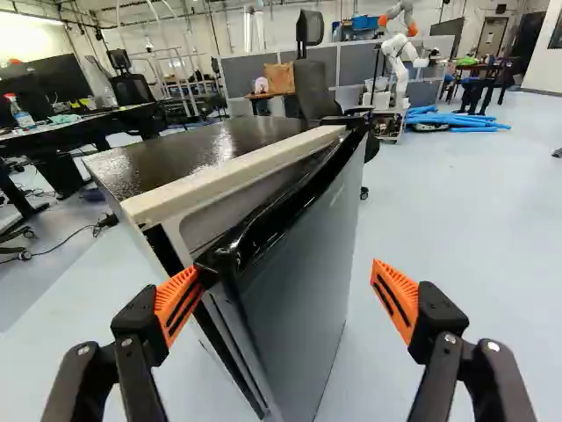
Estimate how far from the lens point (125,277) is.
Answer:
I'd estimate 49.4 inches.
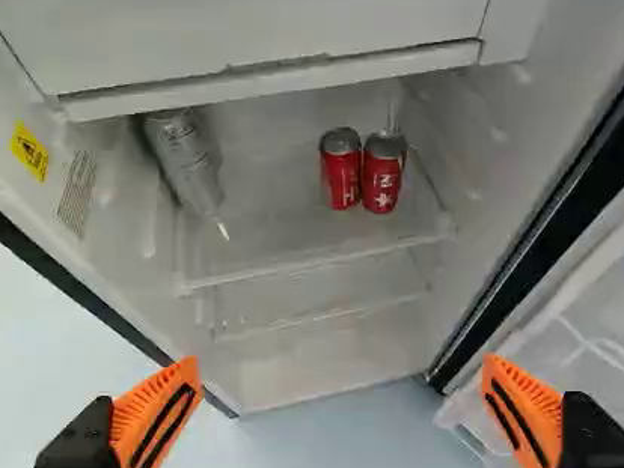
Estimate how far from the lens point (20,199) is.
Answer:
I'd estimate 9.8 inches.
